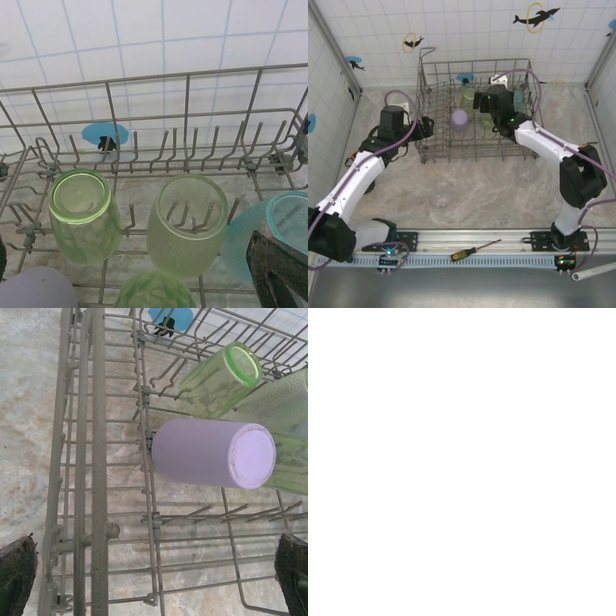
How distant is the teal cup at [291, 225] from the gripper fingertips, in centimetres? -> 16.6
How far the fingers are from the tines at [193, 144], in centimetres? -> 36.8
